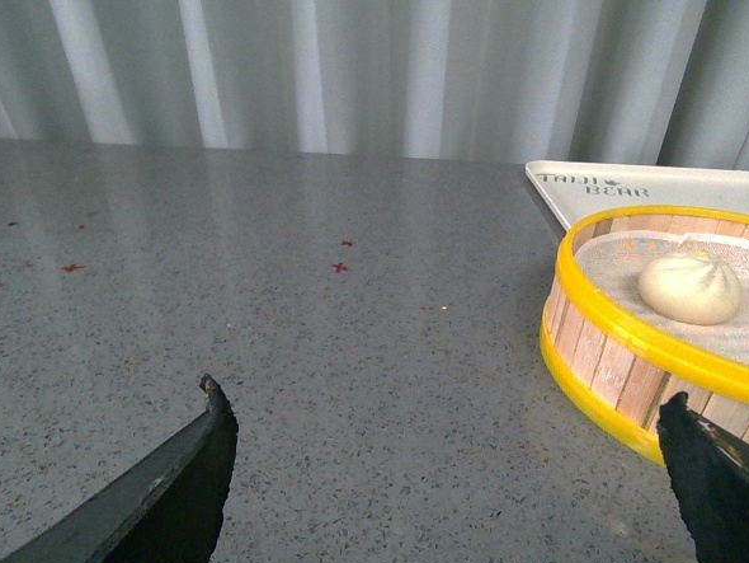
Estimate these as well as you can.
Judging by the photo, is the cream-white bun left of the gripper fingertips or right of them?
right
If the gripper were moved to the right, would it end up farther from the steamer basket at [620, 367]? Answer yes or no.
no
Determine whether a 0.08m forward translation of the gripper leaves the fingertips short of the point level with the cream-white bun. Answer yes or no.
yes
